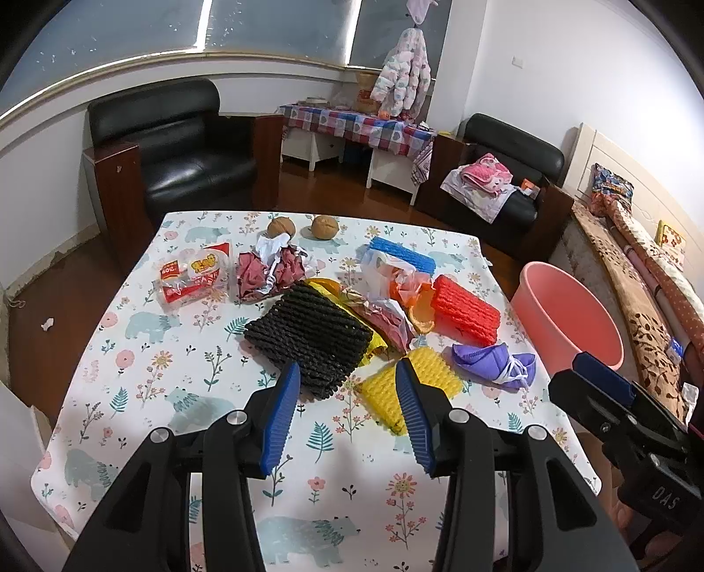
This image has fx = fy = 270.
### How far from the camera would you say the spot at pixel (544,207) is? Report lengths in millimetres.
~1171 millimetres

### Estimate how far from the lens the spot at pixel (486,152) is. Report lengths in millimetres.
~1529 millimetres

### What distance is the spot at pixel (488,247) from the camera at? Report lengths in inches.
~58.0 inches

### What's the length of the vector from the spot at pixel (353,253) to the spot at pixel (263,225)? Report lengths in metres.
~0.137 metres

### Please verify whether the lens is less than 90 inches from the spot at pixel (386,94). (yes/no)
yes

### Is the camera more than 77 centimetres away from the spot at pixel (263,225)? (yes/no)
no

